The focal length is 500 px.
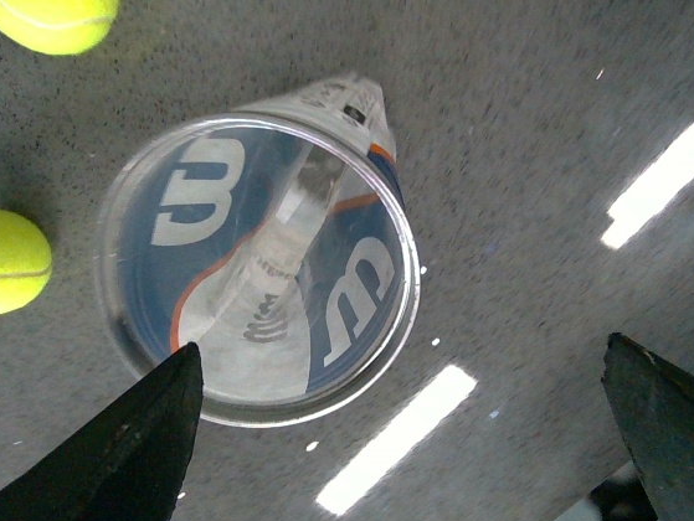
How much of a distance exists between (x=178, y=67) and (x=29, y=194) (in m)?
0.133

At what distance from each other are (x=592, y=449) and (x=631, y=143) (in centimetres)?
22.2

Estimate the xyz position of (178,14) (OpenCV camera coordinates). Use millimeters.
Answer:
(-100, -146, 290)

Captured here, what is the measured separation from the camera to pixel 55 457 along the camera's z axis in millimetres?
67

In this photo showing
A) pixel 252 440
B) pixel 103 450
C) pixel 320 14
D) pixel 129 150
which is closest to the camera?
pixel 103 450

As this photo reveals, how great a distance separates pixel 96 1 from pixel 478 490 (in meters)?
0.405

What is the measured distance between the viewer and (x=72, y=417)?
376 millimetres

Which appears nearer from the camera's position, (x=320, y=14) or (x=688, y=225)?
(x=320, y=14)

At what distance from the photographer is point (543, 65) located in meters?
0.292

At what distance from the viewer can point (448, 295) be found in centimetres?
33.4

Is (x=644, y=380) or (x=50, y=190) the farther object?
(x=50, y=190)

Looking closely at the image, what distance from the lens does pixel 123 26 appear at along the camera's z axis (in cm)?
29.3

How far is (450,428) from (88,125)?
322 mm

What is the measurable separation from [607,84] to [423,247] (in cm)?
14.8

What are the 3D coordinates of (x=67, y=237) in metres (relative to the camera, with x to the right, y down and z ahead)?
(-0.188, -0.015, 0.333)

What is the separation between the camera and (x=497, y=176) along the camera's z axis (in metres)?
0.310

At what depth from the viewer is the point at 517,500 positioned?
1.242 feet

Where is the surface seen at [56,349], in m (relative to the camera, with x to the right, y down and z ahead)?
(-0.211, 0.064, 0.359)

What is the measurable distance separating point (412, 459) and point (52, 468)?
34.1 cm

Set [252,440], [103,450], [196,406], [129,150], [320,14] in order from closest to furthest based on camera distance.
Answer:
[103,450] → [196,406] → [320,14] → [129,150] → [252,440]

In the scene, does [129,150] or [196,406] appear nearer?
[196,406]

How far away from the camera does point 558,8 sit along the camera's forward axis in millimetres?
283

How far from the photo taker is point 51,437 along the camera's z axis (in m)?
0.382
